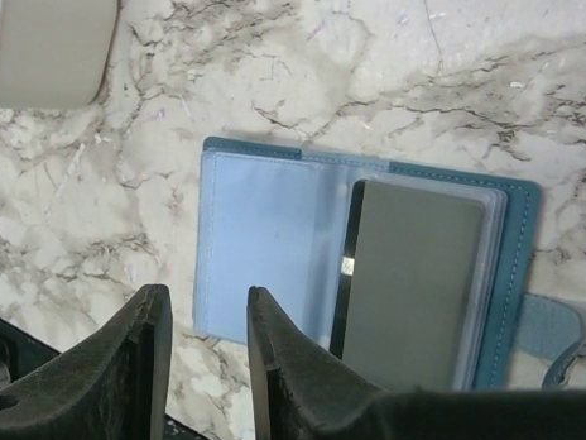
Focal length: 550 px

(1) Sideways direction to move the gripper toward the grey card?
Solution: right
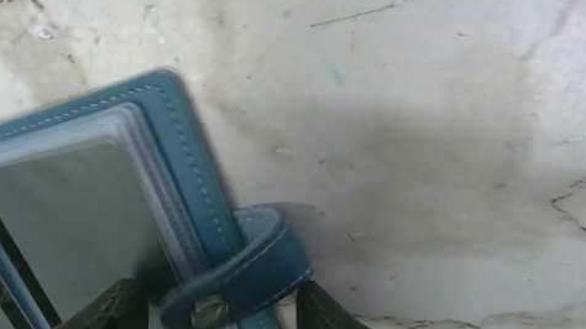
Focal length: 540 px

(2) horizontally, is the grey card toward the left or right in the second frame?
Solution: left
